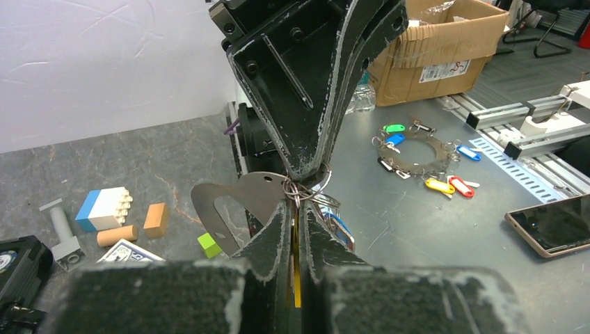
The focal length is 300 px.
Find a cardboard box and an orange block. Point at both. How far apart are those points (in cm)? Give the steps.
Cardboard box: at (428, 66), depth ≈ 66.6 cm
Orange block: at (156, 219), depth ≈ 46.3 cm
Gap in the image plane ≈ 59.3 cm
Depth gap = 66.6 − 46.3 = 20.3 cm
Distance = √(gap in the image plane² + depth gap²) = √(59.3² + 20.3²) = 62.7 cm
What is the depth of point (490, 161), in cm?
57.0
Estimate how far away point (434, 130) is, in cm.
64.5
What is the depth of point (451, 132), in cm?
64.3
